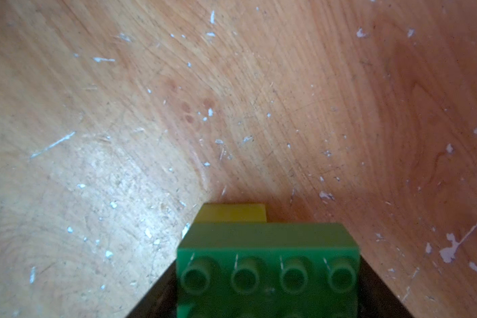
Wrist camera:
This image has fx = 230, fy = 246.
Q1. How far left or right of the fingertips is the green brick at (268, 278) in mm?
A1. 1 mm left.

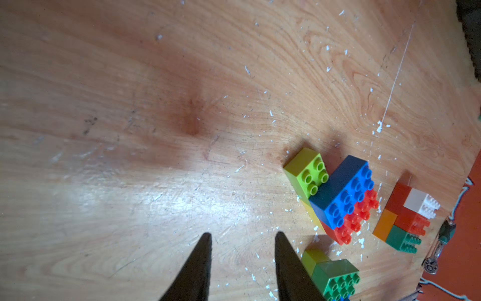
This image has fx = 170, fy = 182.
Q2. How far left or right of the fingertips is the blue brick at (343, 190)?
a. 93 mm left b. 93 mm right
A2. b. 93 mm right

